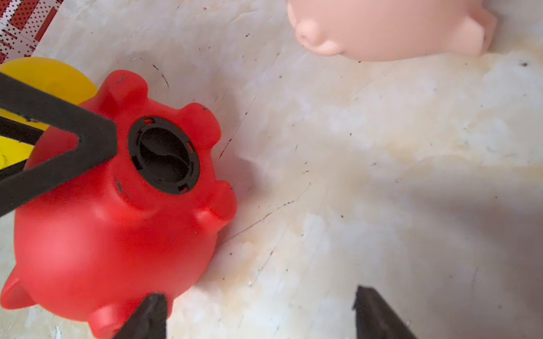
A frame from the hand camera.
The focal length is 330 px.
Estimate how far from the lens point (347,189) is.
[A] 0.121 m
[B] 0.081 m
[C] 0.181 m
[C]
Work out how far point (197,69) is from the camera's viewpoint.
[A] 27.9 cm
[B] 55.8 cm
[A]
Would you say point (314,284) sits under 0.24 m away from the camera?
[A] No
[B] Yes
[B]
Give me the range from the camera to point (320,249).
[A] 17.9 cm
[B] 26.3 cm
[A]
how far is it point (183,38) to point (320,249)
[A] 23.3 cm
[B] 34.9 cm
[A]
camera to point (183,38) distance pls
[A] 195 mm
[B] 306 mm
[B]
